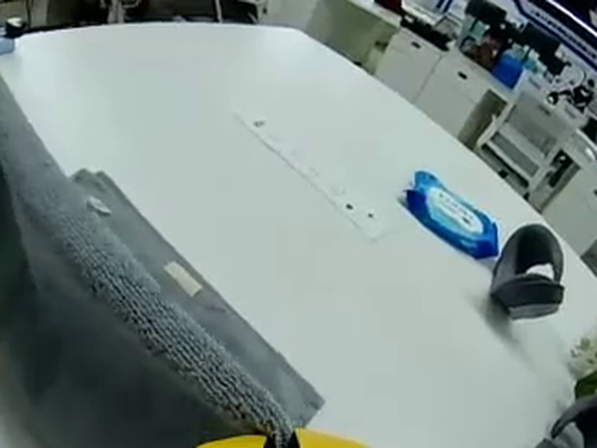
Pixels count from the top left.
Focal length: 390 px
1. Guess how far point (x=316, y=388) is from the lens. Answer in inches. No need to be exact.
I'd say 12 in.
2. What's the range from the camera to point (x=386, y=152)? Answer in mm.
705 mm from the camera.
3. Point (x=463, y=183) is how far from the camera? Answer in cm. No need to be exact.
Roughly 76 cm from the viewpoint.
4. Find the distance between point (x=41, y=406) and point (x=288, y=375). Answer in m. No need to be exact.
Approximately 0.20 m.
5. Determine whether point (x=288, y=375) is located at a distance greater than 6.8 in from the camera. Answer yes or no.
Yes
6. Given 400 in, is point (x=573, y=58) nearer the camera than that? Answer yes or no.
Yes
